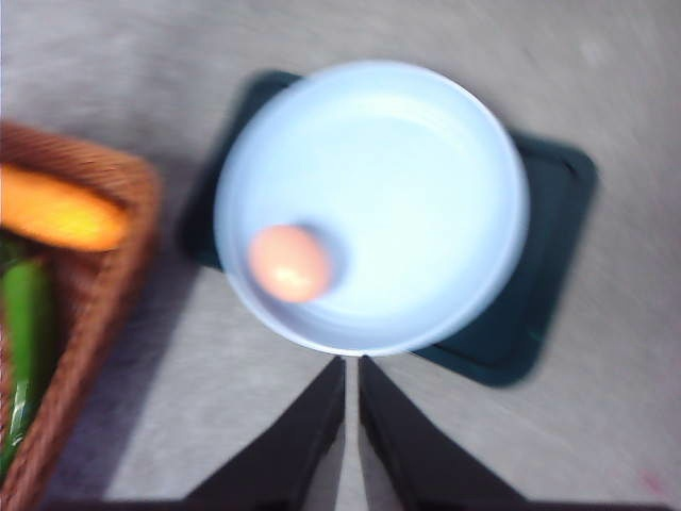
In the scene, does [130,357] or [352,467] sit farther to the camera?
[130,357]

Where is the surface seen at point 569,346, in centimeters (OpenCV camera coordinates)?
(13.2, 5.5, 29.1)

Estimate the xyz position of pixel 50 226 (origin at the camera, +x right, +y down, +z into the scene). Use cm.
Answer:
(-20.8, -2.0, 33.6)

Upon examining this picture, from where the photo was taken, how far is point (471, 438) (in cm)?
28.9

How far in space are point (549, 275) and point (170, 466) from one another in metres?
0.275

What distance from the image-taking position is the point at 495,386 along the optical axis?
0.940 ft

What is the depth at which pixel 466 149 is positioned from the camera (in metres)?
0.317

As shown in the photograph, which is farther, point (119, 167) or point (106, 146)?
point (106, 146)

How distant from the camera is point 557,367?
11.37 inches

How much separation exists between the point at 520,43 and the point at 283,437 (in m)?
0.349

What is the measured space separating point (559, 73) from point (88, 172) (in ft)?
1.107

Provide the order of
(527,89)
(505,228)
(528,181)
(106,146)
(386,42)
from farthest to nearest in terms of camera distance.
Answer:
(106,146) → (386,42) → (527,89) → (528,181) → (505,228)

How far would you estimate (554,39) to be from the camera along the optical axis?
1.125ft

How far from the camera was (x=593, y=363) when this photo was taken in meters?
0.285

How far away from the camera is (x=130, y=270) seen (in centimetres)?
30.6

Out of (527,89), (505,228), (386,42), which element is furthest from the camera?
(386,42)

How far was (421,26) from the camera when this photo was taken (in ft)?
1.210

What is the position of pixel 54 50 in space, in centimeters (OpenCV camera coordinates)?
(-27.3, -18.9, 44.6)

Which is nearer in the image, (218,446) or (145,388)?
(218,446)

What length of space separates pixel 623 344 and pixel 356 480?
0.585 ft

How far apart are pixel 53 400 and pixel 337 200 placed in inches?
8.48

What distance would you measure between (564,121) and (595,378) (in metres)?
0.168

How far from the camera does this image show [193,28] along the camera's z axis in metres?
0.418
